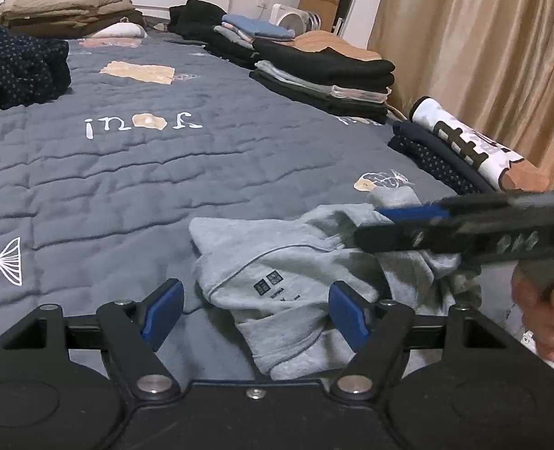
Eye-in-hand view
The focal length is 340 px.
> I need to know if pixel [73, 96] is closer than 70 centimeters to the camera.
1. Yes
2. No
1
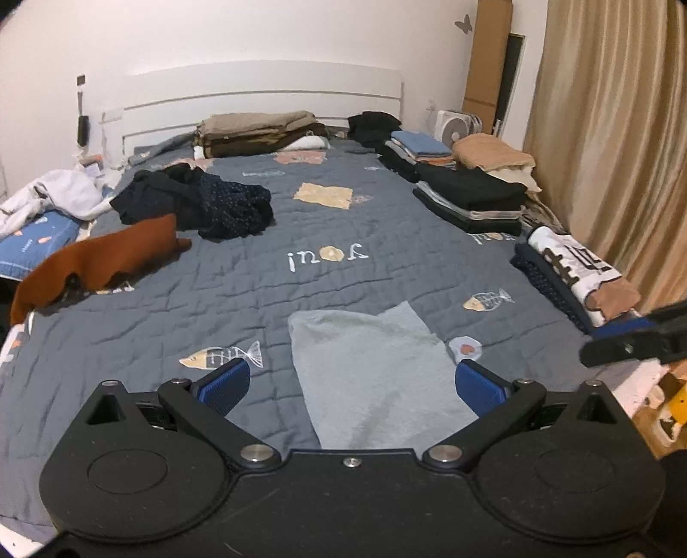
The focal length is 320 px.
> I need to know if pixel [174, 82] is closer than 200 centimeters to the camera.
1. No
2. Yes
2
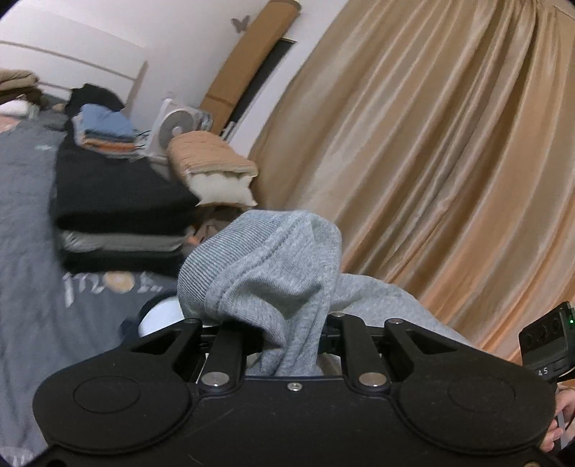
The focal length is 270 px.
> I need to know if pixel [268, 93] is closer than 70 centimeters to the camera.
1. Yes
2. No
2
